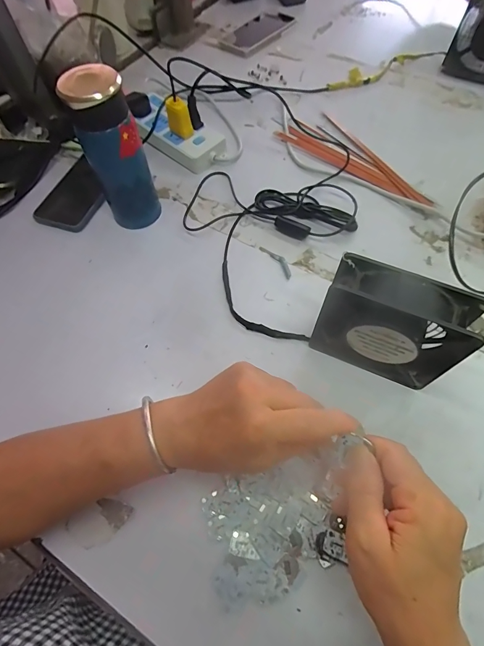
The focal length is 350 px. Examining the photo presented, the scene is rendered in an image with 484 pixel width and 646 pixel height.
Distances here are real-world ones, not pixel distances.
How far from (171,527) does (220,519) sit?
0.137 ft

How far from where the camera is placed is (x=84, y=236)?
0.455m

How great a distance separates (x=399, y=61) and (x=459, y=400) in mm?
609

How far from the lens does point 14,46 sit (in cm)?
47.8

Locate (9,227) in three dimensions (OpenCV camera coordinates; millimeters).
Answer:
(-310, -127, 468)

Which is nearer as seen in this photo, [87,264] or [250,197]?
[87,264]

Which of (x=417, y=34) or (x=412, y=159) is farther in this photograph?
(x=417, y=34)

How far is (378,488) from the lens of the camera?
22.5cm

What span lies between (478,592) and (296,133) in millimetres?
581

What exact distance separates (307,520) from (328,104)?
0.607 meters

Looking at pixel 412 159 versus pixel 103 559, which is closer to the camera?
pixel 103 559

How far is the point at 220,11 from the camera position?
76.6 cm

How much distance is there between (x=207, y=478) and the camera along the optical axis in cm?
31.1

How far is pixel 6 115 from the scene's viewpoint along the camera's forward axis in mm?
538

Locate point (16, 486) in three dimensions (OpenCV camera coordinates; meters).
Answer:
(-0.164, 0.119, 0.255)

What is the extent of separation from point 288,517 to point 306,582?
4.8 centimetres

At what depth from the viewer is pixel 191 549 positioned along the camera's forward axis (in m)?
0.290

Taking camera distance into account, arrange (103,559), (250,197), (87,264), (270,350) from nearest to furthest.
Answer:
(103,559)
(270,350)
(87,264)
(250,197)

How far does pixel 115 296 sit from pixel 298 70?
1.781 ft

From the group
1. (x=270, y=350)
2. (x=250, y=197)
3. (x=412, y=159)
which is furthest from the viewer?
(x=412, y=159)

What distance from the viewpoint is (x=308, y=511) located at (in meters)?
0.296

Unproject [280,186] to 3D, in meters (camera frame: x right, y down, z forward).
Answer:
(0.054, -0.191, 0.490)

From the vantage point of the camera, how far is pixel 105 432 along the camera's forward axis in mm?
264
